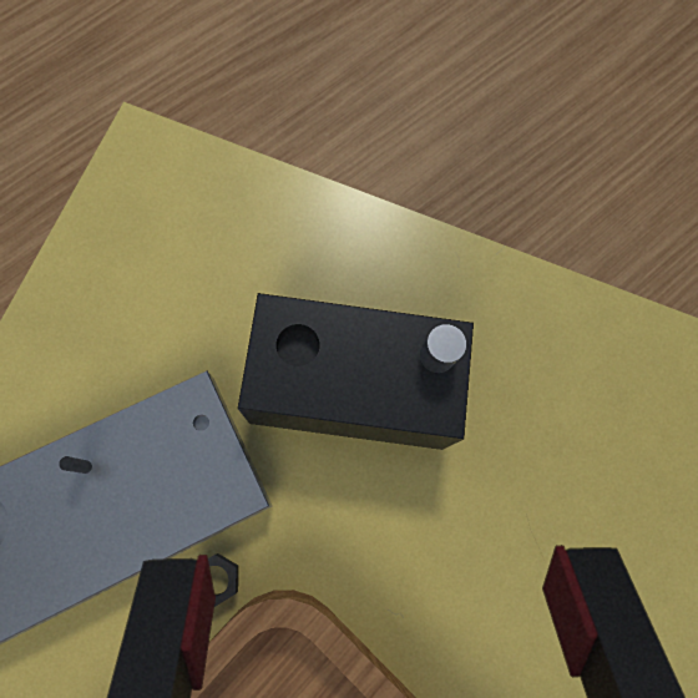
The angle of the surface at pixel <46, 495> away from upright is 90 degrees.
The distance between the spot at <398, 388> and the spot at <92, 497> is 4.6 inches.
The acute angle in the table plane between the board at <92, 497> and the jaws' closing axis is 25 degrees.
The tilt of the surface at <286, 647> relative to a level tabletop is 0 degrees.
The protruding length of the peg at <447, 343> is 0.7 inches.
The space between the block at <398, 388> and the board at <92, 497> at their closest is 0.2 inches.
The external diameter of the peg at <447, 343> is 0.5 inches.
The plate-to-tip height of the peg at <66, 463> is 0.7 inches.
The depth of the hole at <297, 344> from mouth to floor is 0.3 inches.
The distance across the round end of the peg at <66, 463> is 0.2 inches.
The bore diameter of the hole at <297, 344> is 0.6 inches.
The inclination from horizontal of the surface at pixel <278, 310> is 0 degrees.
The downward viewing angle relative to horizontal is 75 degrees.
